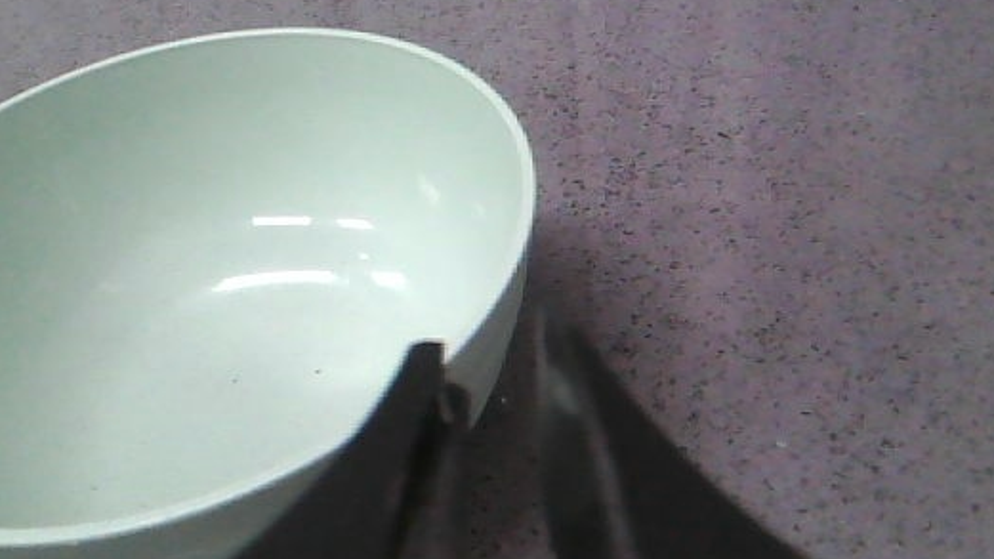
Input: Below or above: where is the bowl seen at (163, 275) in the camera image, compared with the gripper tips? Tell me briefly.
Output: In the camera image, the bowl seen at (163, 275) is above the gripper tips.
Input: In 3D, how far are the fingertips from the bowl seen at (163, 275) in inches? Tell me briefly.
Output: Around 10.1in, I'd say.
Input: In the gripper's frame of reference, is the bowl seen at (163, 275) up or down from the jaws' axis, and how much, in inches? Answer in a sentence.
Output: The gripper should go 3.7in down.
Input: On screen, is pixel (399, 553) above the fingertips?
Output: No.
